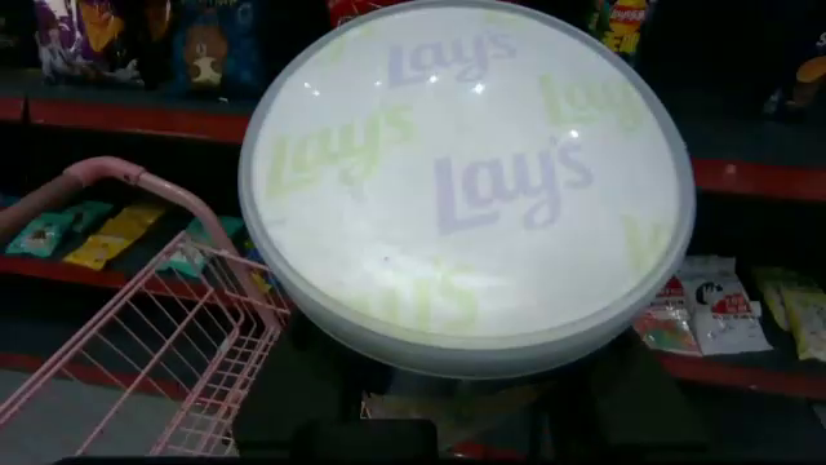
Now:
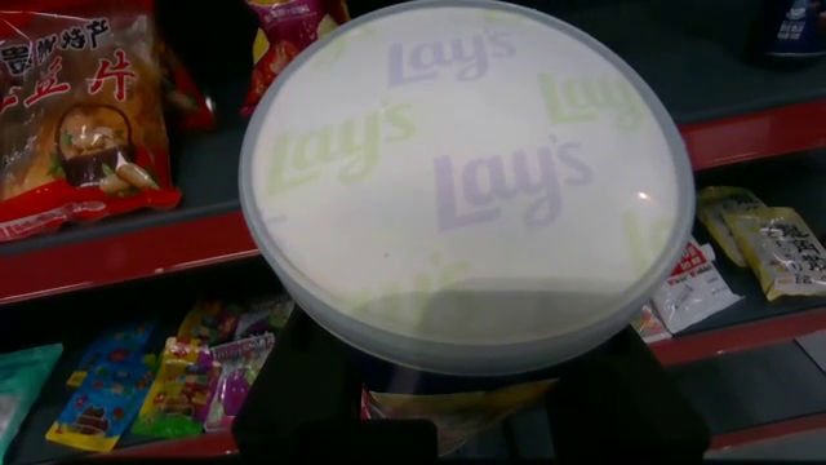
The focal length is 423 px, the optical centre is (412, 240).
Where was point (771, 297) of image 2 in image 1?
[802, 357]
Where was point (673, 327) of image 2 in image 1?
[705, 350]
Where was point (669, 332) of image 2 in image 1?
[701, 353]
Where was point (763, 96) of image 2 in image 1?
[809, 157]
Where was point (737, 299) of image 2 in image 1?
[770, 348]
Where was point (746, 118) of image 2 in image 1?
[792, 166]
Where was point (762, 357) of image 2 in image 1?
[791, 445]
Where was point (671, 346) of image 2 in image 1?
[701, 365]
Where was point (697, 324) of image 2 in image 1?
[729, 355]
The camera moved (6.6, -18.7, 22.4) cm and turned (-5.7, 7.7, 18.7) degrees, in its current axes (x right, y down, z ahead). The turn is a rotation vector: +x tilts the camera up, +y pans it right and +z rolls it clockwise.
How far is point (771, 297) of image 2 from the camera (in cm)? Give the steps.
In image 1: (802, 357)
Lens distortion: small
Corrected for the turn = (802, 357) rotated by (5.7, -7.7, -18.7) degrees = (714, 197)
Shift in y = 197 - 297 = -100 px
Pixels from centre = 197 - 240 = -43 px
Depth = (focal length * move down - pixels from centre * move ahead) / shift = (423 * (-18.7) - (-43) * 22.4) / (-100) = (-7910.1 - (-963.2)) / (-100) = -6946.9 / (-100) = 69.5 cm
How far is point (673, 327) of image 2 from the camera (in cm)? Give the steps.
In image 1: (705, 350)
Lens distortion: small
Corrected for the turn = (705, 350) rotated by (5.7, -7.7, -18.7) degrees = (637, 218)
Shift in y = 218 - 327 = -109 px
Pixels from centre = 218 - 240 = -22 px
Depth = (focal length * move down - pixels from centre * move ahead) / shift = (423 * (-18.7) - (-22) * 22.4) / (-109) = (-7910.1 - (-492.8)) / (-109) = -7417.3 / (-109) = 68.0 cm
